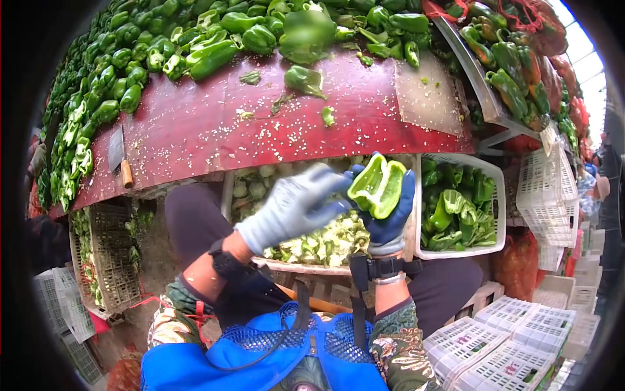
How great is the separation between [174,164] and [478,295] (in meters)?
1.332

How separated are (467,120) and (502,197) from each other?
62.8 cm

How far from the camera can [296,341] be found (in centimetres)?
22.3

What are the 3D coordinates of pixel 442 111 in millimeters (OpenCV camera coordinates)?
(346, -278, 500)

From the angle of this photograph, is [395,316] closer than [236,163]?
Yes

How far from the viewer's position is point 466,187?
2.186 feet

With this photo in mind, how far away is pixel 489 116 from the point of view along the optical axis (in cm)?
36.2

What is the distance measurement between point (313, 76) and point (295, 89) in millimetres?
55

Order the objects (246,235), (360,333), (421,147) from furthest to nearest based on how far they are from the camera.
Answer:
(421,147)
(360,333)
(246,235)

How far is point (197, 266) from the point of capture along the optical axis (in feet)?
0.719

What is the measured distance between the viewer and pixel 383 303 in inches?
11.94

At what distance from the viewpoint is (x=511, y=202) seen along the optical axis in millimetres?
779

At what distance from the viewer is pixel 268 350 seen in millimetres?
212

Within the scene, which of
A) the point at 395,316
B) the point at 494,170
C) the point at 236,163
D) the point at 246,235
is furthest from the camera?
the point at 494,170

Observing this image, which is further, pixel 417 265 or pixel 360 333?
pixel 360 333

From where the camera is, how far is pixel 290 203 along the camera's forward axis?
0.234 m

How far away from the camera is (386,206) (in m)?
0.324

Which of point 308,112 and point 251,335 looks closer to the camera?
point 251,335

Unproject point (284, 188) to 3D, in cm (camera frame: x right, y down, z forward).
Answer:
(-5.7, -1.6, 24.6)

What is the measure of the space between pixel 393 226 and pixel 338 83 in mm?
375

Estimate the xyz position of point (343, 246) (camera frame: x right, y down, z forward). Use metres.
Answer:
(0.035, 0.113, 0.507)

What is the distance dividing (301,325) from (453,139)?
0.619 m

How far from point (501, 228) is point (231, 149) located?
996 millimetres
